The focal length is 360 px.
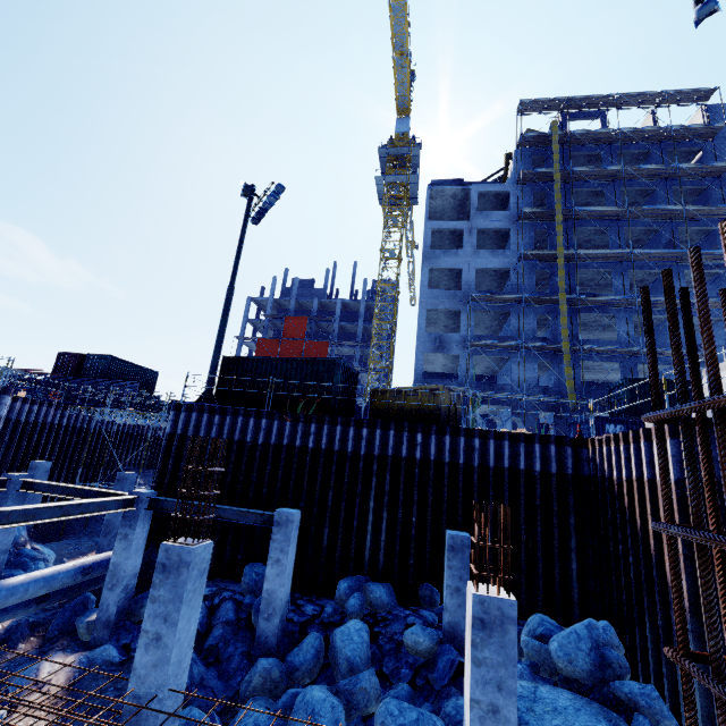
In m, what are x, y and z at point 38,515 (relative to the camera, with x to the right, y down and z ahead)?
(-7.71, 3.62, 8.61)

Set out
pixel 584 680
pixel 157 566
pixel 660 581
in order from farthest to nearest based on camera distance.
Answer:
pixel 660 581 > pixel 584 680 > pixel 157 566

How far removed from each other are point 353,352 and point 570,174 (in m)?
37.1

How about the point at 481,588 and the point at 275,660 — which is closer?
the point at 481,588

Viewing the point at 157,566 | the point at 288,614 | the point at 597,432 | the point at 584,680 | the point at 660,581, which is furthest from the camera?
the point at 597,432

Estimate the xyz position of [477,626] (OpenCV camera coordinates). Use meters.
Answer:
(1.59, 3.68, 5.06)

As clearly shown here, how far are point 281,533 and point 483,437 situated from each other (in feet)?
24.4

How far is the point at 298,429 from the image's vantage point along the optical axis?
1386 cm

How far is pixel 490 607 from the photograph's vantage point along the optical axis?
16.7ft

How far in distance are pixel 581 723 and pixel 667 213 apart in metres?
36.3

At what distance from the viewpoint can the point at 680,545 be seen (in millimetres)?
7684

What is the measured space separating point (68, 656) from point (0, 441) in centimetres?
1537

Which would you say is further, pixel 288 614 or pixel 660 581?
pixel 288 614

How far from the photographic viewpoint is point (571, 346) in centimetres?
2714

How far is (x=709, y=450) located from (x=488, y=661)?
17.0 ft

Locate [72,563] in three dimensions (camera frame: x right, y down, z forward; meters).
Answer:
(-9.36, 6.44, 11.67)

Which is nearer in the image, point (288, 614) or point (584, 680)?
point (584, 680)

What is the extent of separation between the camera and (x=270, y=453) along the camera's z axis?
45.2ft

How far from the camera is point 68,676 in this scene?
354 inches

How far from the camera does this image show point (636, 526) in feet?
30.9

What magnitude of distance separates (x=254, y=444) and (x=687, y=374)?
31007 mm

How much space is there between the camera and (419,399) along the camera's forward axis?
14.8 metres

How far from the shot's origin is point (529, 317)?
97.8 ft
